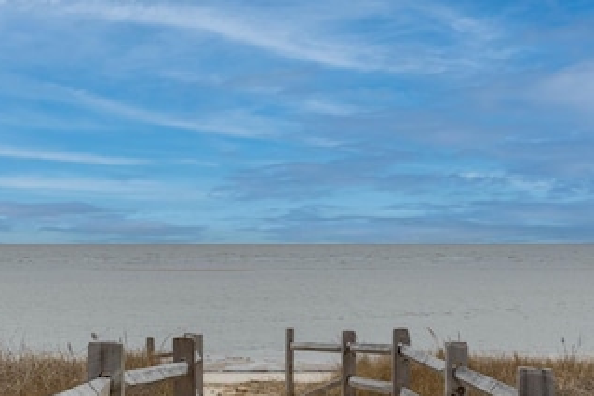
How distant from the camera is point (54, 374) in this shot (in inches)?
343

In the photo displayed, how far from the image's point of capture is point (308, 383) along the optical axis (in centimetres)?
1595

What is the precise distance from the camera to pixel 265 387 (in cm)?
1617

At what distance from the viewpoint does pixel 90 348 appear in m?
5.46

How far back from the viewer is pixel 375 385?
11399 millimetres

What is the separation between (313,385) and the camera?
51.2ft

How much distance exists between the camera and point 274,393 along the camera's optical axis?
15.4m

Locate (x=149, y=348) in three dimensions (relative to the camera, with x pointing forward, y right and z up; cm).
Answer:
(1264, -208, -214)

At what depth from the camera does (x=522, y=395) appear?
17.0 feet

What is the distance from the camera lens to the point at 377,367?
14485 millimetres
